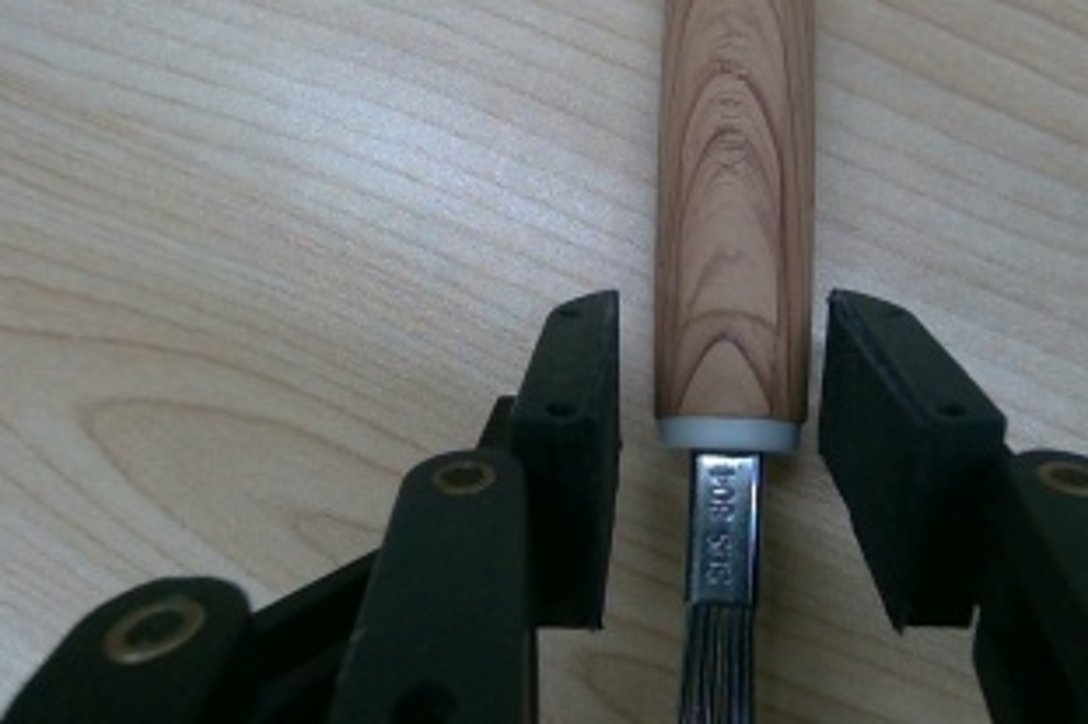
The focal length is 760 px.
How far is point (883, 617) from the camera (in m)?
0.115
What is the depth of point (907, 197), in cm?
12.5
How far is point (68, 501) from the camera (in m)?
0.119
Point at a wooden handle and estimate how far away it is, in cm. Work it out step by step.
Location: (739, 33)
Edge pixels: (663, 150), (810, 154)
Size in the image = sqrt((810 - 663)^2 + (154 - 150)^2) = 147 px
True size: about 2.1 cm
Distance from the camera = focal length * true size / size in the image = 760 * 2.1 / 147 = 10.9 cm
